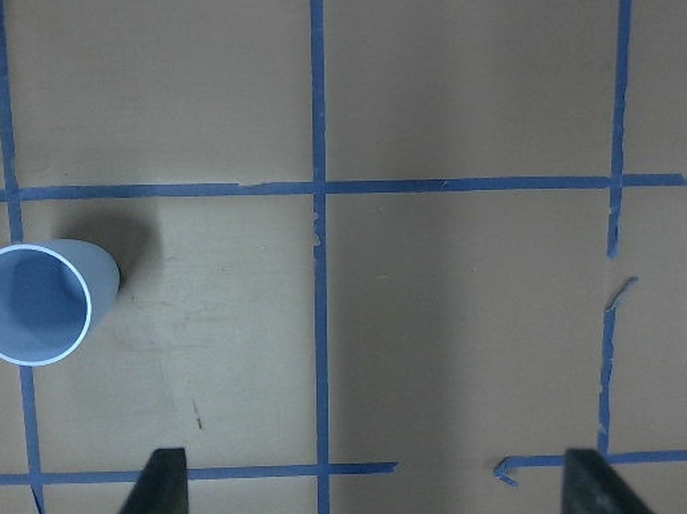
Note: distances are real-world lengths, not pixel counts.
The distance of pixel <613, 157> from pixel <480, 436> is about 25.7 cm.
distance from pixel <396, 512> to pixel <315, 456> is roughly 8.7 cm
Of pixel <537, 71> and pixel <31, 359>, the more remote from the camera is pixel <537, 71>.
From pixel <205, 68> to pixel <31, 359> it is 24.6 cm.
Measured from the camera, pixel <396, 512> is 54.0 cm away.
From the look of it, pixel <613, 157> is 50.5 cm from the camera.
The depth of pixel <315, 456> is 52.7 cm.
From where the picture was taken, pixel <205, 68> is about 47.1 cm away.
